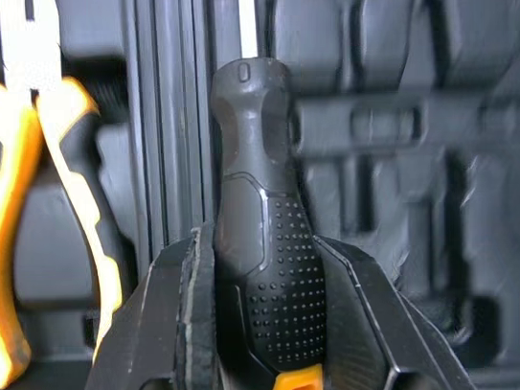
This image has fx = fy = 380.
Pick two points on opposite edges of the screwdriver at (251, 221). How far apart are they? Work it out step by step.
Physical size ≈ 2.0 cm
Edges: (216, 222), (306, 220)
Size in pixels = √((306 - 216)² + (222 - 220)²) = 90 px
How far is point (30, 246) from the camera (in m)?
0.130
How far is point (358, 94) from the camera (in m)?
0.125
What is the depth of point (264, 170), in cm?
8.4
